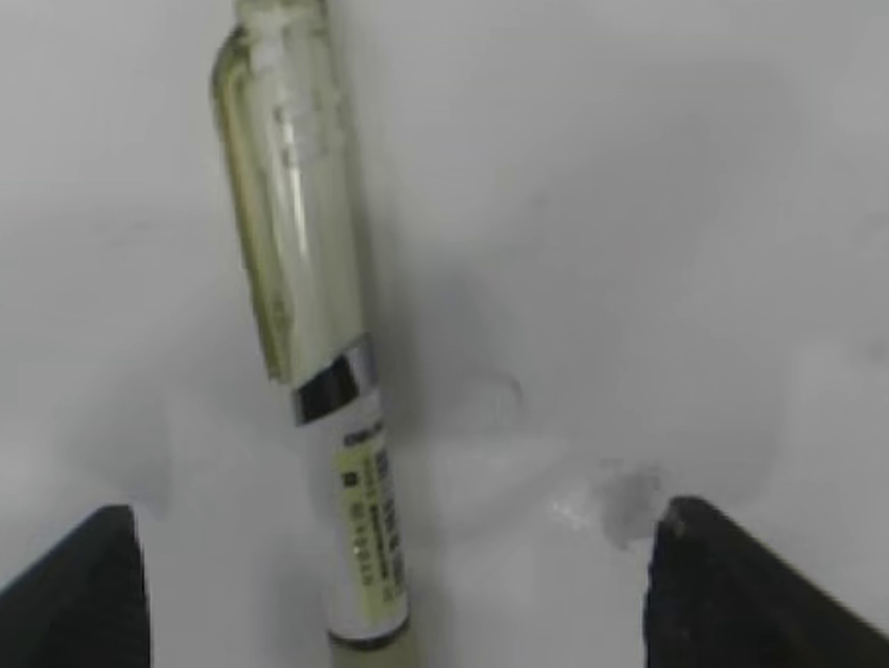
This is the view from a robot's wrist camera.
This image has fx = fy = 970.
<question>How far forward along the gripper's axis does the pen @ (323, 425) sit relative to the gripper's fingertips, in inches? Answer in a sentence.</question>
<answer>Along where the gripper points, the separation between its tips and the pen @ (323, 425) is 0.3 in.</answer>
